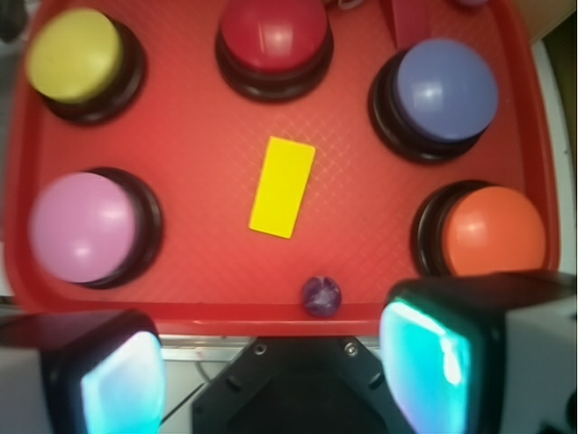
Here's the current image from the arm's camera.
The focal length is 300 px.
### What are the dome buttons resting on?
They are resting on a red tray.

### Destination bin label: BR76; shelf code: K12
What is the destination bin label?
The destination bin label is BR76.

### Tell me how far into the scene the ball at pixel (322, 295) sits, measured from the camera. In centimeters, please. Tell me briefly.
Maybe 18.5 cm.

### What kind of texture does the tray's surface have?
A fine crisscross pattern

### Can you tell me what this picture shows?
A robot gripper is held over a red tray with several colourful dome buttons, a yellow rectangular block and a small dark purple round object.

